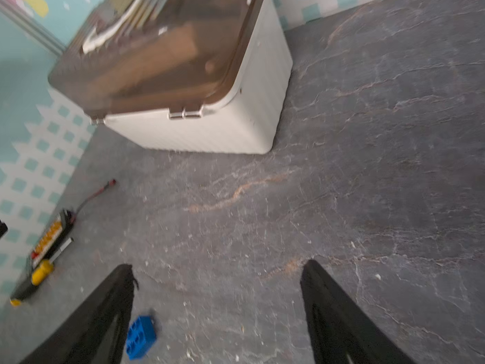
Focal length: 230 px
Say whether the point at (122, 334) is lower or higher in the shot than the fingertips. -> lower
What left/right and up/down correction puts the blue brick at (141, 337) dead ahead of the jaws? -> 4 in left, then 10 in down
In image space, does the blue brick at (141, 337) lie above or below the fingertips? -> below
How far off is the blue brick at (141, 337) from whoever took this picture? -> 12 in
